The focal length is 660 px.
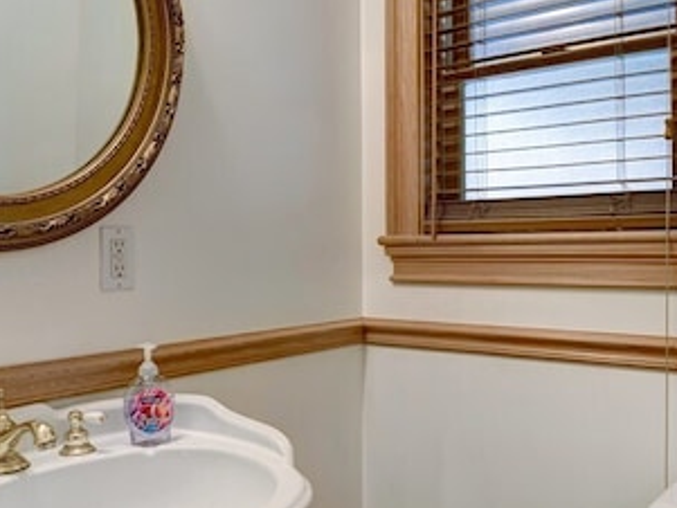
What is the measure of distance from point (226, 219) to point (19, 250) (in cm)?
44

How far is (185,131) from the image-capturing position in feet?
4.32

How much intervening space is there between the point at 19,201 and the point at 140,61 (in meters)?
0.36

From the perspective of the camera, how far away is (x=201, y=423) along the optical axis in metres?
1.17

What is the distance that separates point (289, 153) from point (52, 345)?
698mm

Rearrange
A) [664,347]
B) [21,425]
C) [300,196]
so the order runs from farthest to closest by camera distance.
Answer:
[300,196] > [664,347] > [21,425]

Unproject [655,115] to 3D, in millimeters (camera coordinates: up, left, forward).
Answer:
(289, -663, 1410)

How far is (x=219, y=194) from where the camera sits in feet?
4.53

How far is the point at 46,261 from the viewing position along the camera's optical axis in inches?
43.1

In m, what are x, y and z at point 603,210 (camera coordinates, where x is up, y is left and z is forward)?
(0.10, -0.58, 1.48)

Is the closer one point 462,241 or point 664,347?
point 664,347

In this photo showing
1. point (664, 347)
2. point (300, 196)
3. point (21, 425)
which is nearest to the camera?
point (21, 425)

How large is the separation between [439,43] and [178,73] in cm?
73

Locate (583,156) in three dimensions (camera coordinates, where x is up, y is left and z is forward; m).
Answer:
(0.22, -0.55, 1.51)

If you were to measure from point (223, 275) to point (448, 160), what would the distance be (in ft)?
2.19

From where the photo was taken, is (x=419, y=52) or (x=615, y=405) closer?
(x=615, y=405)

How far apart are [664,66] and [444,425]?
0.94 m

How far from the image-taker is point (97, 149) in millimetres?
1167

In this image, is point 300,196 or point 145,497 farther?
point 300,196

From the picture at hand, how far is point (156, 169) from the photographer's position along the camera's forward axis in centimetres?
126

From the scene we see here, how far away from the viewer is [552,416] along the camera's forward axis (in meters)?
1.48

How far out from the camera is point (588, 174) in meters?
1.50

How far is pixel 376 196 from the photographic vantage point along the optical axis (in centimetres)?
176
